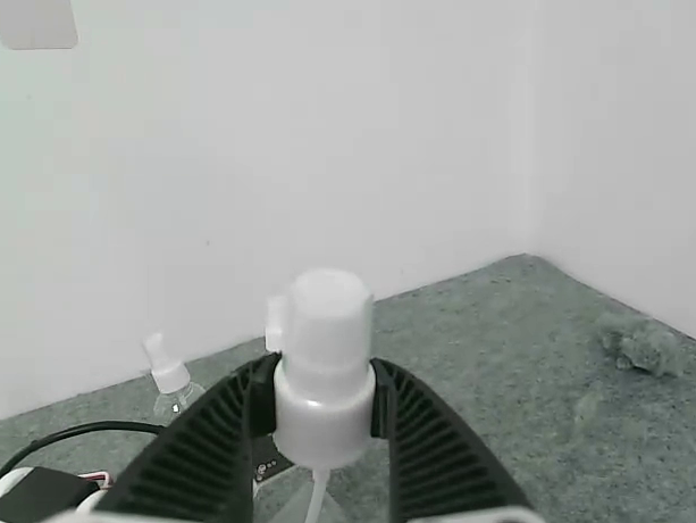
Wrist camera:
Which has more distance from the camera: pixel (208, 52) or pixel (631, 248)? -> pixel (631, 248)
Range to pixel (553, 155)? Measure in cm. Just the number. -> 60.9
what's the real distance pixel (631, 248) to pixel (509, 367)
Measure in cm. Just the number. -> 21.1
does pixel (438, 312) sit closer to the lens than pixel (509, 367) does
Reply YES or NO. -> NO.
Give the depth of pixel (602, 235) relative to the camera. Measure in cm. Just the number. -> 59.0
